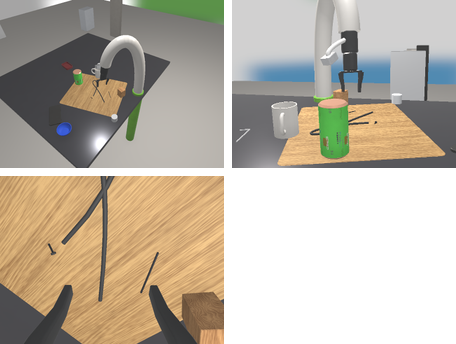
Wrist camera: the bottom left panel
Tell me which of the block @ (x=204, y=317) and the bolt @ (x=51, y=249) is more distant from the lens. Answer: the bolt
The point at (x=208, y=217) is how far from the camera (cm)? Answer: 17.7 centimeters
I need to know if the point at (x=70, y=194) is closer than 40 centimeters to the camera. Write 1 for yes and 0 for no. Answer: 1
what is distance of the point at (x=5, y=303) to the camera
(in cm) Answer: 27.0 centimeters
Compare the depth of the point at (x=127, y=210) and the point at (x=85, y=325); which is closer to the camera? Answer: the point at (x=127, y=210)
How far does the camera sit from the point at (x=115, y=228) (cm)? Answer: 19.4 centimeters
In this image, is the point at (x=40, y=219) over 30 centimeters away from the camera? Write 1 for yes and 0 for no. Answer: 0
